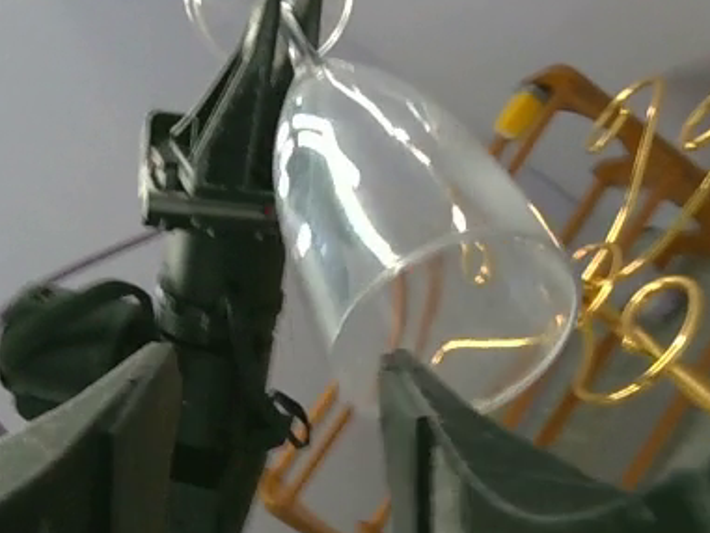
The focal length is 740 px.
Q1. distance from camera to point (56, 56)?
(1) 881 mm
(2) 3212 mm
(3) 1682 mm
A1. 1

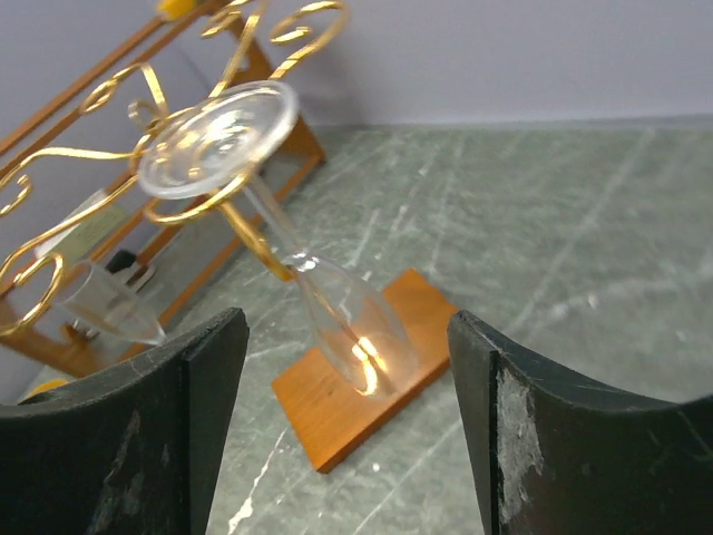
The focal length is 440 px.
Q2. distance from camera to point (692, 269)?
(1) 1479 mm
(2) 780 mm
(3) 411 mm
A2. 3

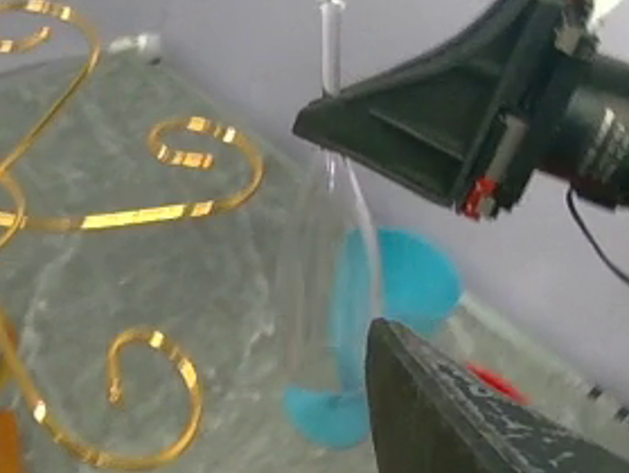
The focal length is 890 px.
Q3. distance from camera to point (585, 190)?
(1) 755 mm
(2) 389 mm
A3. 2

